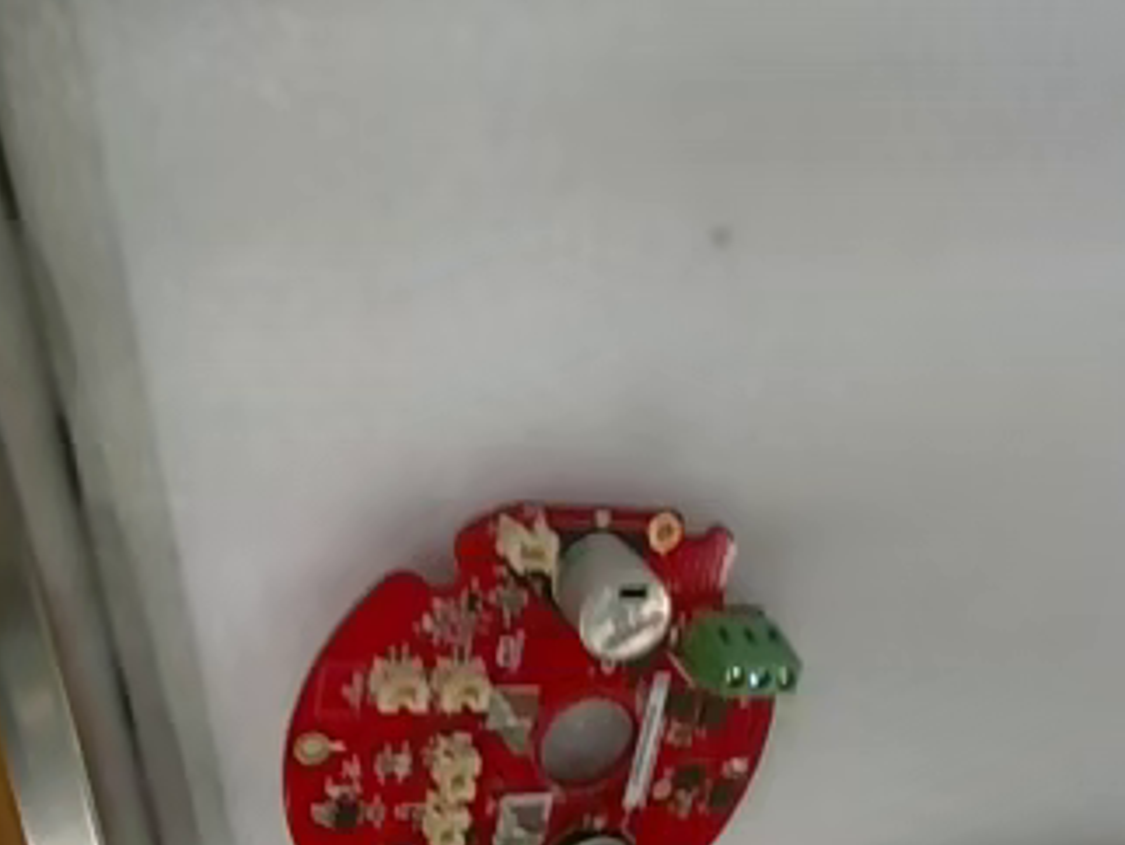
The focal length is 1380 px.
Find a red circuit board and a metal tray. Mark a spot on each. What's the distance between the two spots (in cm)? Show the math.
Red circuit board: at (421, 728), depth ≈ 23.3 cm
Metal tray: at (110, 759), depth ≈ 22.4 cm
Offset in the image plane ≈ 5.0 cm
Depth offset = 23.3 - 22.4 = 0.9 cm
Total distance = √(offset in the image plane² + depth offset²) = √(5.0² + 0.9²) = 5.1 cm
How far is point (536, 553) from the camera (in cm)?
22.7
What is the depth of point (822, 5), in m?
0.22
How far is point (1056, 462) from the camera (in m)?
0.26
